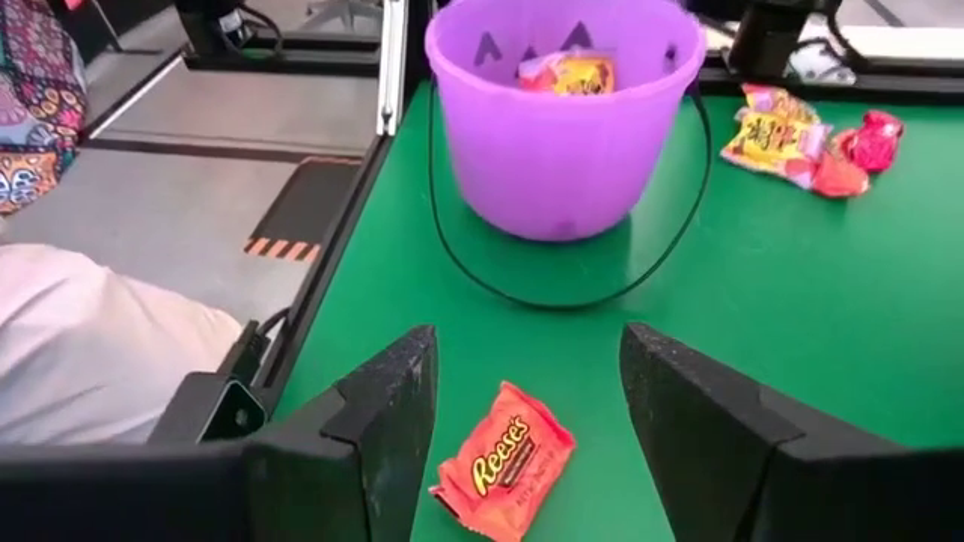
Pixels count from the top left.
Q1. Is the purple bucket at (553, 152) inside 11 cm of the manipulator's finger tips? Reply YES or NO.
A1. NO

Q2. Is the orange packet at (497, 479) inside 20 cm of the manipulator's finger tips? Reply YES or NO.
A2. YES

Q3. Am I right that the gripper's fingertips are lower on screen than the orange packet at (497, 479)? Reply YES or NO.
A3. NO

